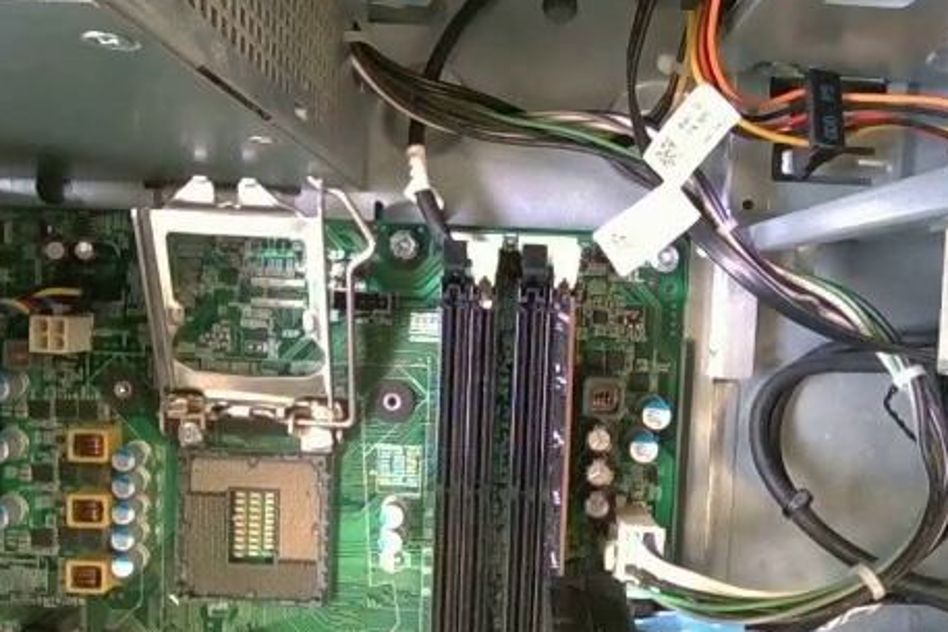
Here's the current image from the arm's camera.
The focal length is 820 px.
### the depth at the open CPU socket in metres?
0.231 meters

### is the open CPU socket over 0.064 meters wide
No

